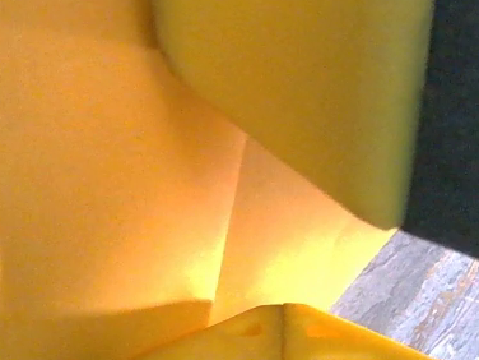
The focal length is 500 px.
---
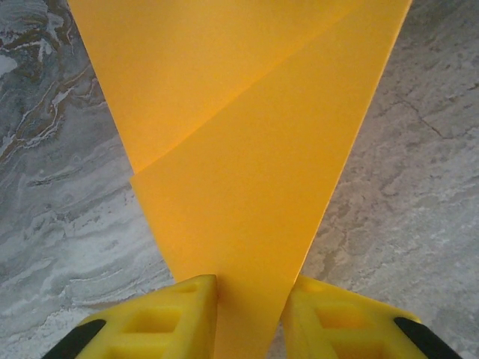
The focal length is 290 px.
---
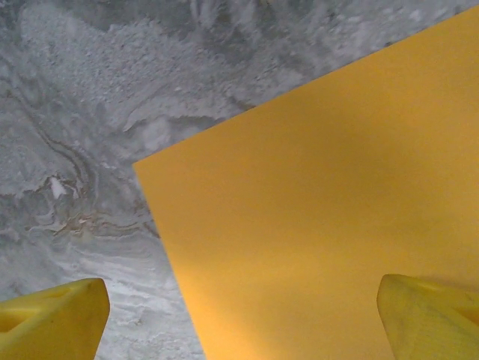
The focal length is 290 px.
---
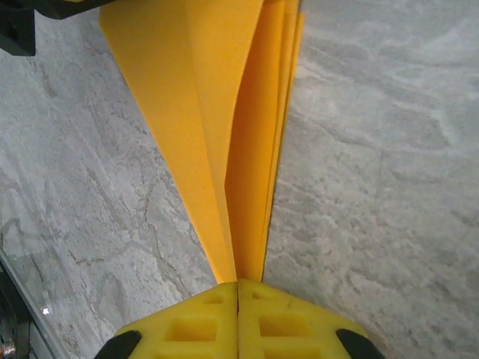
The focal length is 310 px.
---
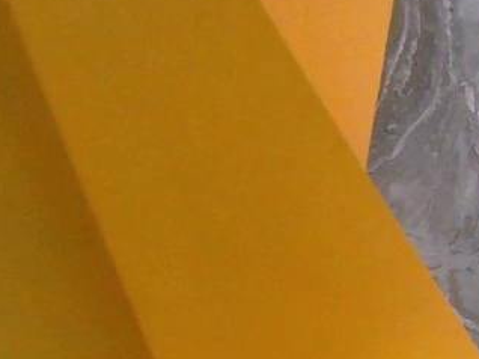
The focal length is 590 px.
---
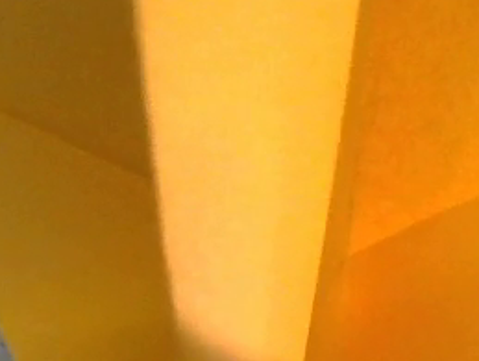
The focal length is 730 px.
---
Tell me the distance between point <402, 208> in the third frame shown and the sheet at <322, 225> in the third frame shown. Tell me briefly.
1.3 inches

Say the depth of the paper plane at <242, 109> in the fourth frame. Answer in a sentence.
I'd say 3.5 inches.

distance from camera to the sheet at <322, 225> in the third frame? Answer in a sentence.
It's roughly 4.9 inches from the lens.

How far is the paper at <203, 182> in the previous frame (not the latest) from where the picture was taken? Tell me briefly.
3.0 inches or so.

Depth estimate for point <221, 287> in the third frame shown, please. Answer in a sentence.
The camera is 6.6 inches from point <221, 287> in the third frame shown.

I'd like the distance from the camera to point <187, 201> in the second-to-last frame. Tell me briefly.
3.0 inches or so.

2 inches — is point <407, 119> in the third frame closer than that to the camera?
no

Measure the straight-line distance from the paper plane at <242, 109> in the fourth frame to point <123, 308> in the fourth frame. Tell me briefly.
4.6 inches

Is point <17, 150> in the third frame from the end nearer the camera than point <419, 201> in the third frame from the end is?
no

